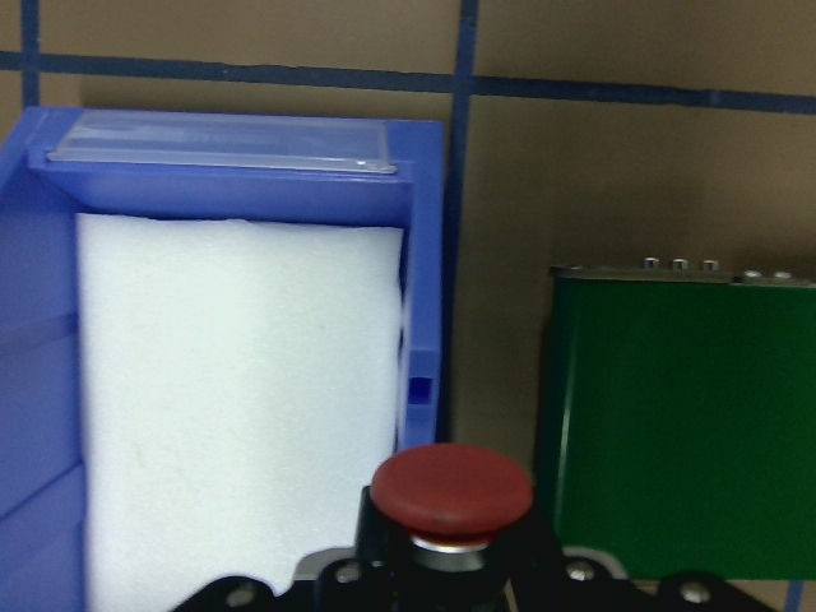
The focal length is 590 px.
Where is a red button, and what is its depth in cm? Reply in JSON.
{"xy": [453, 491], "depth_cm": 13.3}
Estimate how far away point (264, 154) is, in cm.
26.9
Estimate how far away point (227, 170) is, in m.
0.267
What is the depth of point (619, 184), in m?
0.337
